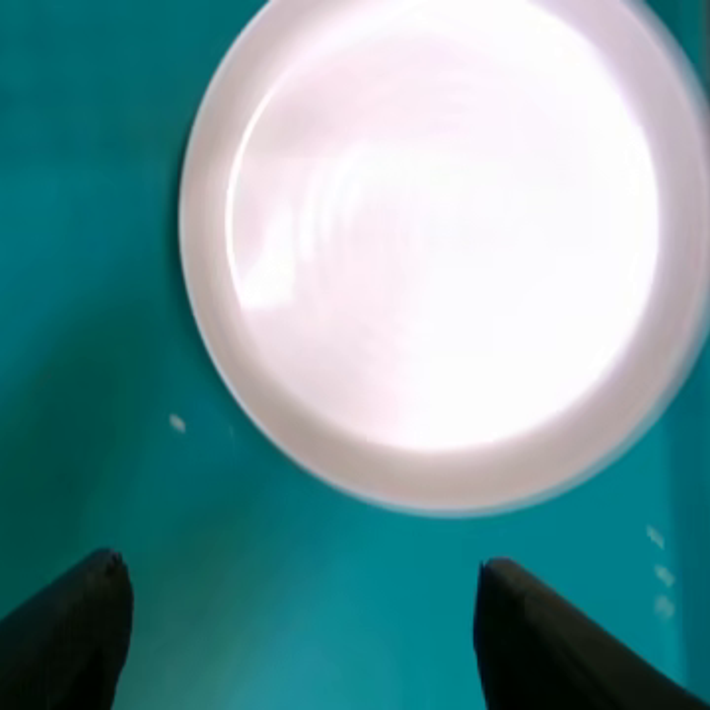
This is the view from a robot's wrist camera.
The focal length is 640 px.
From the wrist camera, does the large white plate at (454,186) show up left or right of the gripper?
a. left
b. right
b. right
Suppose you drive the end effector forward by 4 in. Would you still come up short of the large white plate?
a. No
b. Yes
b. Yes
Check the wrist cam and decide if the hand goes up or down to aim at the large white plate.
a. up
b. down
a. up
